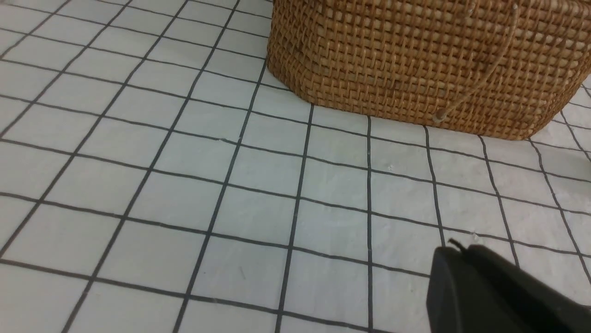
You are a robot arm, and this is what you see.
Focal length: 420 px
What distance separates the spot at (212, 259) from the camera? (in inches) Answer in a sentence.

The depth of the spot at (212, 259) is 9 inches.

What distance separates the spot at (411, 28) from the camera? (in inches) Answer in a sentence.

The depth of the spot at (411, 28) is 12 inches.

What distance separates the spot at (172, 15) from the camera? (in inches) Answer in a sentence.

The depth of the spot at (172, 15) is 16 inches.

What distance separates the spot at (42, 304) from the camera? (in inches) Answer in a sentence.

The depth of the spot at (42, 304) is 8 inches.

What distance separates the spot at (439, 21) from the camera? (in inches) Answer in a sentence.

The depth of the spot at (439, 21) is 11 inches.

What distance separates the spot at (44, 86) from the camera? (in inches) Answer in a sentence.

The depth of the spot at (44, 86) is 12 inches.

